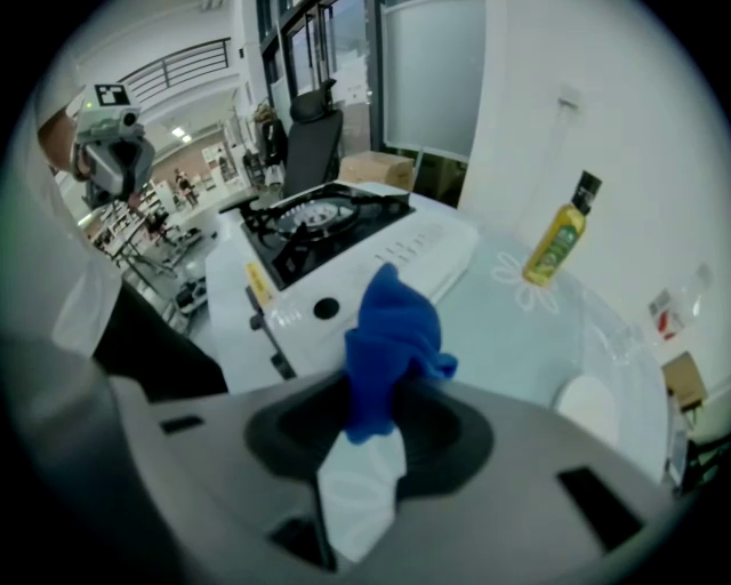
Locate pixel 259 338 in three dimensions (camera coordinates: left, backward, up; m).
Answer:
(0.152, -0.206, -0.070)

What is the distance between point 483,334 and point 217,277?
1.617ft

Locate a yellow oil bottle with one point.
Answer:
[559,242]

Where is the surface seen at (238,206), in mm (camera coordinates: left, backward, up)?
(748, -773, 465)

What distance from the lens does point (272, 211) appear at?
24.0 centimetres

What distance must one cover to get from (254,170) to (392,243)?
444.8cm

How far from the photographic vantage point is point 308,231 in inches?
8.01

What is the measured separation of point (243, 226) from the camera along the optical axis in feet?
0.808

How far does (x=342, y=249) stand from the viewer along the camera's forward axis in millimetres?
183

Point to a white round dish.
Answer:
(588,406)

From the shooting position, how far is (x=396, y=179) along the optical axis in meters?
1.058

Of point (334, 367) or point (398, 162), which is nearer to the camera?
point (334, 367)

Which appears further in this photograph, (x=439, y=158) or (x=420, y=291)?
(x=439, y=158)

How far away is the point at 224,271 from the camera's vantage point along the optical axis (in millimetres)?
304

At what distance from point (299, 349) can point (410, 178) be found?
139.4cm

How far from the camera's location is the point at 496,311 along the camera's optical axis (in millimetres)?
216

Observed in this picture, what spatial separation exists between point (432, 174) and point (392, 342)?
183.7 centimetres

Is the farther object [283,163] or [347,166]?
[283,163]

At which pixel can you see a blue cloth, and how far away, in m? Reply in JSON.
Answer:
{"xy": [391, 335], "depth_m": 0.101}

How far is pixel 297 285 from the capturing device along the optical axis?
154 mm
